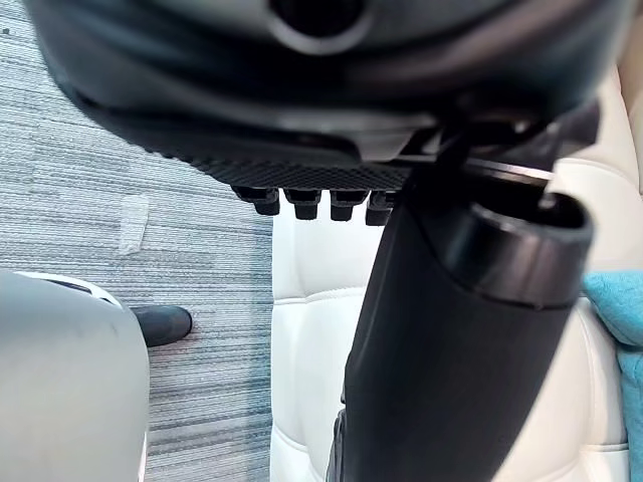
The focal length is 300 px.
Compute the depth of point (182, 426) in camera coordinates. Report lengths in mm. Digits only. 508
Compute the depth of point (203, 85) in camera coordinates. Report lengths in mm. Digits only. 41
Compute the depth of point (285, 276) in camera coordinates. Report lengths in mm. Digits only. 445
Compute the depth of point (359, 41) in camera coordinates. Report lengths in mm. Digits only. 37
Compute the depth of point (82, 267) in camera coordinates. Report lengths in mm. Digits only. 479
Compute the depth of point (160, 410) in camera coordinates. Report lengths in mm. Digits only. 497
